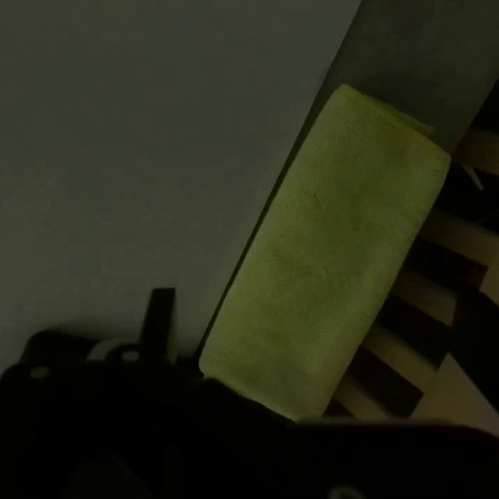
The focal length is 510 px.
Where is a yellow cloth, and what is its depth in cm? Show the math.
Position in the image: (351, 206)
Endpoints: (261, 223), (389, 288)
Size in the image = sqrt((389 - 261)^2 + (288 - 223)^2) = 144 px
Real size ≈ 9.3 cm
Depth = focal length * real size / size in the image = 510 * 9.3 / 144 = 32.9 cm
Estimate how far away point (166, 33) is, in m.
0.258
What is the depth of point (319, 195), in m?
0.308
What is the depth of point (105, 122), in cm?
26.8
